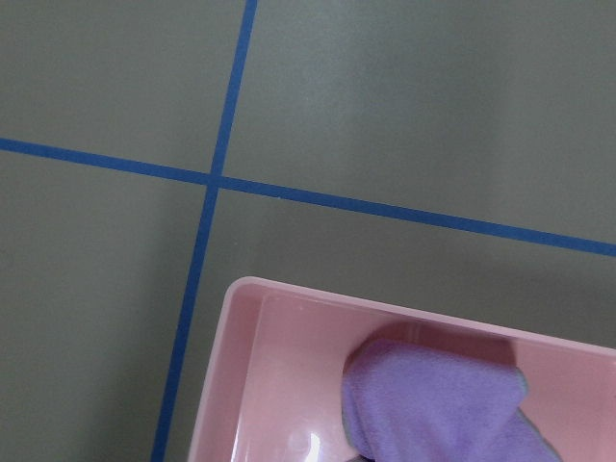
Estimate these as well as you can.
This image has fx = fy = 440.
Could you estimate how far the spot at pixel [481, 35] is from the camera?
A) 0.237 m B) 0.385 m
B

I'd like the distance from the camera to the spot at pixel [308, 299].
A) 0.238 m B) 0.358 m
B

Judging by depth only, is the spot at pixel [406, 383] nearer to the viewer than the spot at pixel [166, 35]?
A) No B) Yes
B

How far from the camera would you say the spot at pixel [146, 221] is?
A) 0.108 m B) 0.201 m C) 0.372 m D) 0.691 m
C

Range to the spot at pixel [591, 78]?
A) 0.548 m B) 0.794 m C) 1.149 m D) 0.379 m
D

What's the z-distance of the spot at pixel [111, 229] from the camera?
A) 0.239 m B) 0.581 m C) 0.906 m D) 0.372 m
D

